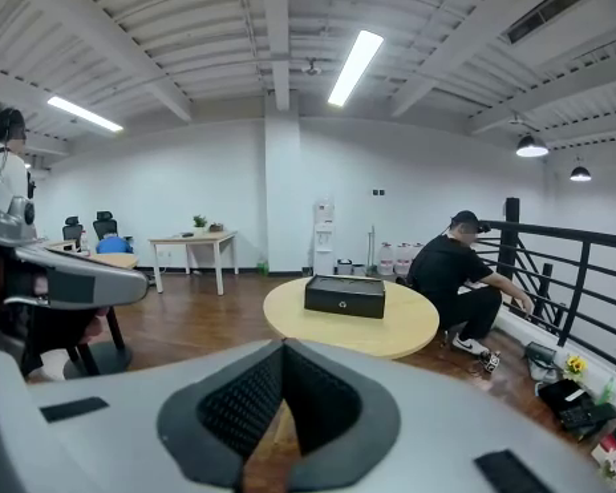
Question: I'd like the distance from the camera to the point at <449, 239>. Roughly is fine.
Answer: 1.3 meters

Question: Estimate the camera's range to the point at <218, 251>. Roughly is fine.
Answer: 2.2 meters

Question: What is the distance between the camera and the point at <213, 207>? Roughly is fine.
Answer: 3.0 meters

Question: Say the depth of the point at <307, 242>. Roughly is fine.
Answer: 3.2 meters

Question: How far into the scene is the point at <221, 126>, counting from the camera? Roughly is fine.
Answer: 2.8 meters

